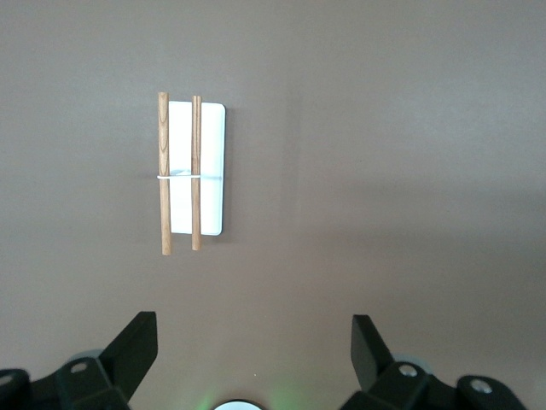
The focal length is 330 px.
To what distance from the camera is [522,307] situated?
2.114 feet

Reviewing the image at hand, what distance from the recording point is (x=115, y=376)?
116 mm

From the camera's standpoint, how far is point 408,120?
588 mm

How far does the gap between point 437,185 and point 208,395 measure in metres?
0.627

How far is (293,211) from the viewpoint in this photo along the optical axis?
62.2 cm

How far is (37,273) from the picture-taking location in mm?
654

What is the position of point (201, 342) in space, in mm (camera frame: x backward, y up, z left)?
(-675, -273, 151)

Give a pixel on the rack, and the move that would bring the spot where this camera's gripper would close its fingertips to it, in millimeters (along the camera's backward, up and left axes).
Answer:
(196,154), offset (-347, 146, 112)

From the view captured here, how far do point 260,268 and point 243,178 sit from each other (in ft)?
0.579

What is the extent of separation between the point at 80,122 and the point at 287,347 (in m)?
0.586

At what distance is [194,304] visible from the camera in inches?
25.99

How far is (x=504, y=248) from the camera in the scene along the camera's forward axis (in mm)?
625

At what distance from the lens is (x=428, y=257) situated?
0.632 m

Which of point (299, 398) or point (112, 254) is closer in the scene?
point (112, 254)

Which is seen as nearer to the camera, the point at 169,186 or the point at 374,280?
the point at 169,186

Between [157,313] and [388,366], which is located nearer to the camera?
[388,366]

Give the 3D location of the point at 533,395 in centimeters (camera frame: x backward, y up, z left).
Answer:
(-67.6, -38.2, -52.9)

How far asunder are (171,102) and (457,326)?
27.41 inches
